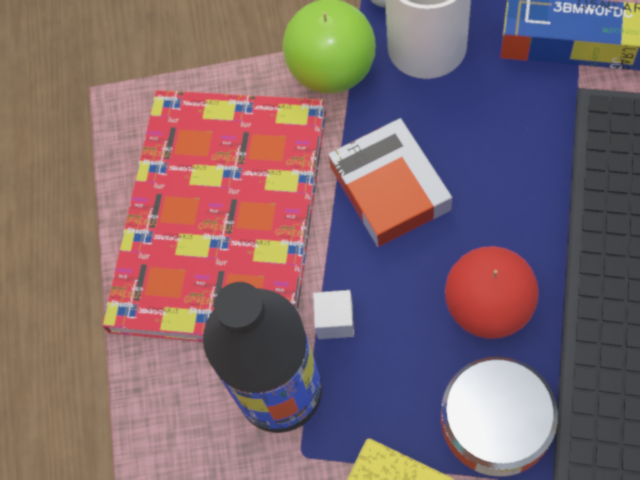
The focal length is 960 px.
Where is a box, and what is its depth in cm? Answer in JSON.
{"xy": [390, 182], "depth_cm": 80.4}
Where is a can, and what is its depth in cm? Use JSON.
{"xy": [498, 416], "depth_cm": 70.6}
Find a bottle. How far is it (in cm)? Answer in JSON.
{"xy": [263, 357], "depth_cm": 61.3}
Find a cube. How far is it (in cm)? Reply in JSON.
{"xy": [333, 314], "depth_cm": 75.6}
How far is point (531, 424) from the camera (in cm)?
70.1
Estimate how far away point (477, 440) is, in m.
0.700
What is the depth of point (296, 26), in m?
0.826
